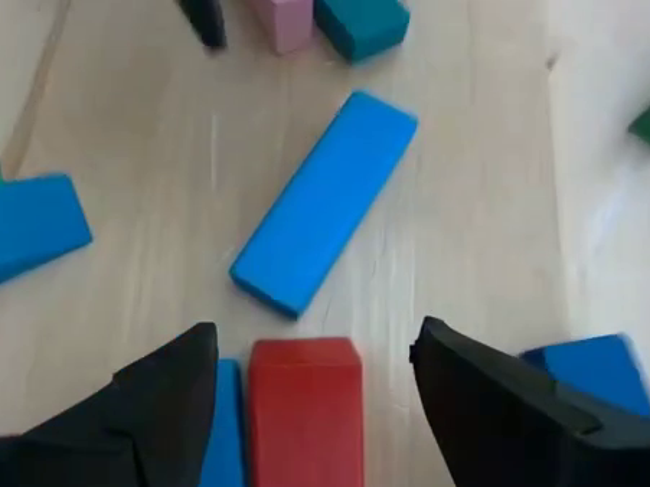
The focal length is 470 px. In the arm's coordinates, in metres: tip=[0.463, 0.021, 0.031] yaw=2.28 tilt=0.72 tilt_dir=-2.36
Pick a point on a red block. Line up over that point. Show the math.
Red block: pixel (304, 418)
Where the gripper would land: (315, 351)
Offset right in the picture ~ -0.002 m
Offset up in the picture ~ -0.016 m
Picture right, in the arm's axes = (cos(yaw), sin(yaw)) = (cos(2.28), sin(2.28)) = (-0.651, 0.759)
Picture up, in the arm's axes = (-sin(yaw), cos(yaw)) = (-0.759, -0.651)
Move = offset right * picture right + offset up * picture up = -0.002 * (-0.651, 0.759) + (-0.016) * (-0.759, -0.651) = (0.013, 0.009) m
New position = tip + move = (0.463, 0.021) + (0.013, 0.009) = (0.476, 0.030) m
Distance to move = sqrt(0.013**2 + 0.009**2) = 0.016 m
Lined up before the move (within 0.02 m)? 0.016 < 0.02, so yes
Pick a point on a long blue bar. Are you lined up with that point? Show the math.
Long blue bar: pixel (326, 200)
Where the gripper would land: (315, 351)
Offset right in the picture ~ 0.005 m
Offset up in the picture ~ 0.047 m
Picture right, in the arm's axes = (cos(yaw), sin(yaw)) = (cos(2.28), sin(2.28)) = (-0.651, 0.759)
Picture up, in the arm's axes = (-sin(yaw), cos(yaw)) = (-0.759, -0.651)
Move = offset right * picture right + offset up * picture up = 0.005 * (-0.651, 0.759) + 0.047 * (-0.759, -0.651) = (-0.039, -0.027) m
New position = tip + move = (0.463, 0.021) + (-0.039, -0.027) = (0.424, -0.006) m
Distance to move = sqrt((-0.039)**2 + (-0.027)**2) = 0.047 m
Lined up (within 0.02 m)? 0.047 >= 0.02, so no
